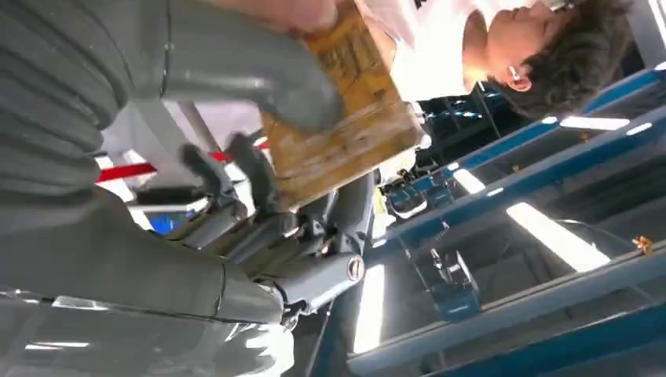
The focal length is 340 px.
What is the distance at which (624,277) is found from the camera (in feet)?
6.339

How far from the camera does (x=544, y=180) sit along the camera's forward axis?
3.715 m

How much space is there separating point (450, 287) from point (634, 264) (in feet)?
3.341

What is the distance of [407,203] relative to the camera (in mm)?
2123

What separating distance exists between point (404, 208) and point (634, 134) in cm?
308.3

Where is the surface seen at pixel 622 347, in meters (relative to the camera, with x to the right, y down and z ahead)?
(1.502, 0.816, 1.752)

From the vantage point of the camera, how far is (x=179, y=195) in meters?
1.222

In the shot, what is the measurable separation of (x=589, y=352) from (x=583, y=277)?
418 mm

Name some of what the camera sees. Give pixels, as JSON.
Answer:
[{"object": "card", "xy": [345, 118]}]

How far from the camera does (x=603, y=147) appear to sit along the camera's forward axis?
11.643 feet

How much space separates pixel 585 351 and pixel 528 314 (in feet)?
1.106

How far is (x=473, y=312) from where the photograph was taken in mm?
2119

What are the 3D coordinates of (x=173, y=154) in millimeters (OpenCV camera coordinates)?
(-595, -136, 1254)

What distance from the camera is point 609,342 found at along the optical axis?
1764 millimetres

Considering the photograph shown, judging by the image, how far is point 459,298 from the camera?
6.884ft
